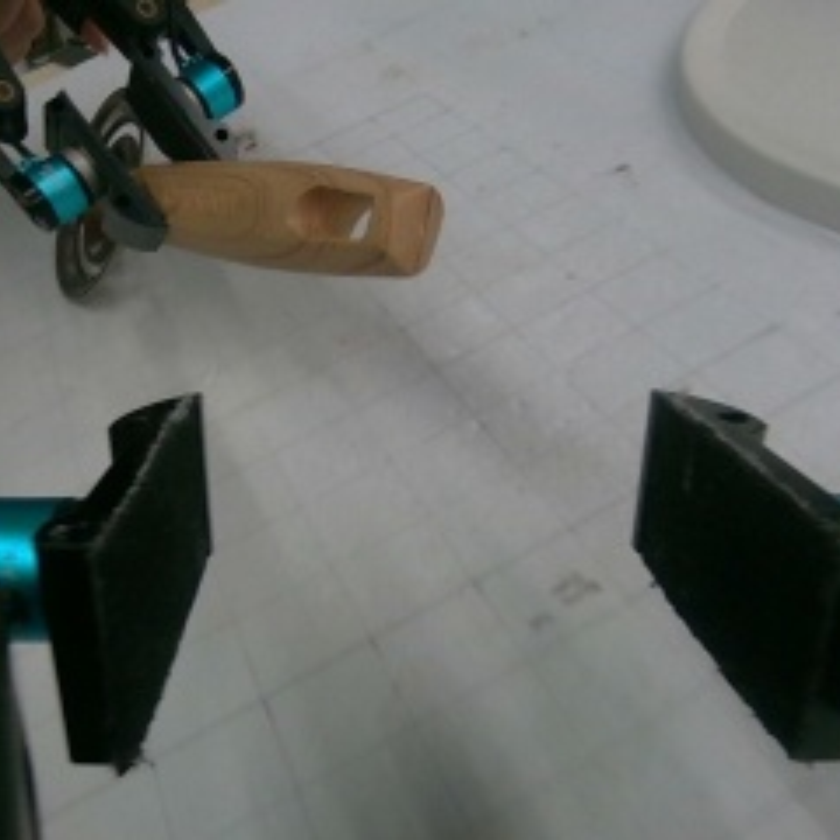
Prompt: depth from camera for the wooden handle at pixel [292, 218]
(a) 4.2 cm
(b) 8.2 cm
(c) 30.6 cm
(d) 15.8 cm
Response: (d) 15.8 cm

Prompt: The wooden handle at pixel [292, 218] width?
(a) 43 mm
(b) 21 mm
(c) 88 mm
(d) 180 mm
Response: (b) 21 mm

